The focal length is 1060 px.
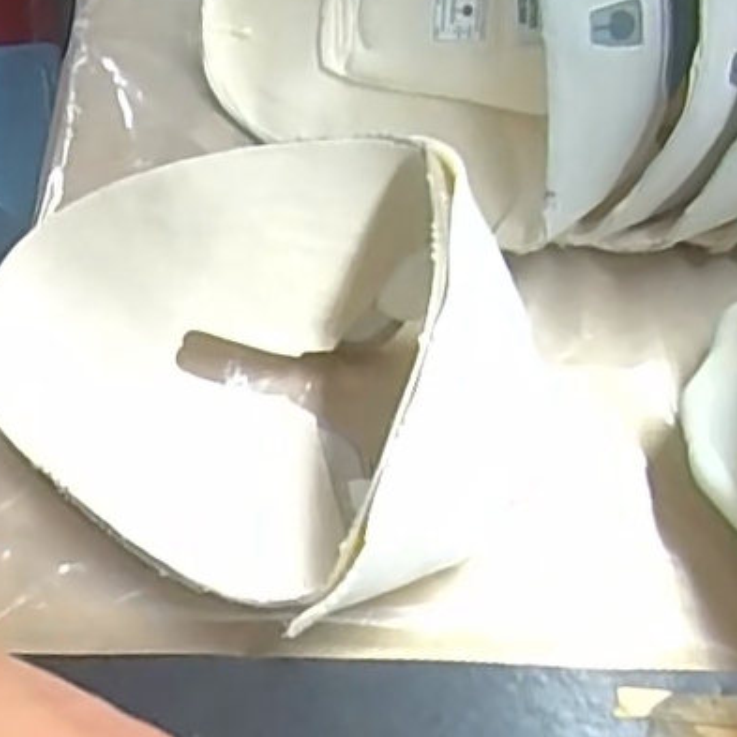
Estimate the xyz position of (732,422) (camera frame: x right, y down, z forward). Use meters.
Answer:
(0.138, 0.020, 0.418)

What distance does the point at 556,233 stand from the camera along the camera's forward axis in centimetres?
47.0

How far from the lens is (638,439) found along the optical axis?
0.450 meters

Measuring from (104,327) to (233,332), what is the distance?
0.053 metres

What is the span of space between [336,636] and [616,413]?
0.154 metres

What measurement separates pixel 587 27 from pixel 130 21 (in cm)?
26.4

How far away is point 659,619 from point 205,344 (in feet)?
0.664

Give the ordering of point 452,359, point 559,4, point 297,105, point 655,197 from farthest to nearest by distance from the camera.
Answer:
point 297,105 > point 655,197 > point 559,4 > point 452,359

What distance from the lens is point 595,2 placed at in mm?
414

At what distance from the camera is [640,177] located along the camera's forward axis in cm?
45.2

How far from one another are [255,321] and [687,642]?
202mm

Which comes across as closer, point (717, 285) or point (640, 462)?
point (640, 462)

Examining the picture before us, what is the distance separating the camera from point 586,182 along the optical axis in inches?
17.97

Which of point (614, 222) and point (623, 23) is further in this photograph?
point (614, 222)

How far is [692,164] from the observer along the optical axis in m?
0.449

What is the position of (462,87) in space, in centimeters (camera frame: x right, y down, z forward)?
(4.3, -12.9, 48.2)

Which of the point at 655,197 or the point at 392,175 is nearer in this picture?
the point at 392,175

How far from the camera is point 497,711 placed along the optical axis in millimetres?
357

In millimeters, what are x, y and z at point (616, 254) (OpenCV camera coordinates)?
(112, -53, 490)

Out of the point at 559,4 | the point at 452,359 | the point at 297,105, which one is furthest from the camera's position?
the point at 297,105

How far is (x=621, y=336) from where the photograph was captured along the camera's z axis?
474 millimetres

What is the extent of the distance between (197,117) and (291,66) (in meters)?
0.053

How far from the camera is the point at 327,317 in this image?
1.433 ft
